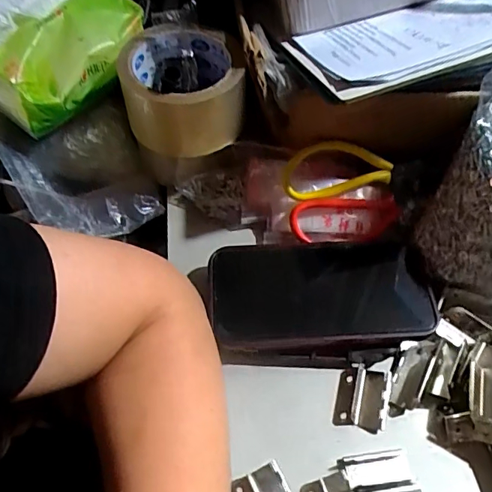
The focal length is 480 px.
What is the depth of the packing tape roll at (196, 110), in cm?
37.4
